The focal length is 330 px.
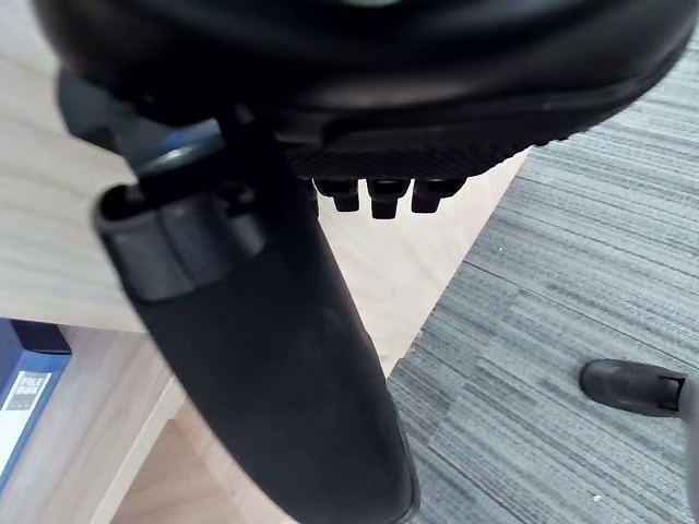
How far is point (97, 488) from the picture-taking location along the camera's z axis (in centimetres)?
23.9

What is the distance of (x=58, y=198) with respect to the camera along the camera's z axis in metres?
0.117

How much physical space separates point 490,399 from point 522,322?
13.8cm

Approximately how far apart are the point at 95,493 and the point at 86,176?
254mm

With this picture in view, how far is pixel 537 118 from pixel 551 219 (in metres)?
0.606

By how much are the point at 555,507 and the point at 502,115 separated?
24.59 inches

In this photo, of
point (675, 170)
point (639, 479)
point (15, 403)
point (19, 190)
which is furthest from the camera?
point (675, 170)

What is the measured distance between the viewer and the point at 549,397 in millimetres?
509

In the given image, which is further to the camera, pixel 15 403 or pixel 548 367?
pixel 548 367

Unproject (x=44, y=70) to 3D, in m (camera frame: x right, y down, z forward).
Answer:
(-0.097, -0.060, 0.099)

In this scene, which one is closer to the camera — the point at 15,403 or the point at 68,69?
the point at 68,69

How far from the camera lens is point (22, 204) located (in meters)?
0.110

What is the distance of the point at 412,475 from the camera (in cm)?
7.8

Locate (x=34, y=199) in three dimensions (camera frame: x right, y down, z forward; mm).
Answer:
(-112, -22, 112)

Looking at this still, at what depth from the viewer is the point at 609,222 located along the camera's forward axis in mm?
532

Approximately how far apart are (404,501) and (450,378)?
547mm

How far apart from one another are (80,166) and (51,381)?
282mm

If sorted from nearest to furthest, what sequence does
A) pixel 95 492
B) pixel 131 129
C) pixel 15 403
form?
pixel 131 129 < pixel 95 492 < pixel 15 403

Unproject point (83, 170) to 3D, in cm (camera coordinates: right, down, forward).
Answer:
(-10.0, -3.4, 11.9)

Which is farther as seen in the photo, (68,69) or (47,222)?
(47,222)

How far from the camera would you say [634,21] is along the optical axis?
4.2 cm

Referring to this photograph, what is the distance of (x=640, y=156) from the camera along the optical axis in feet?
1.755

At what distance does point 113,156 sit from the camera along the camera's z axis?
0.123 m
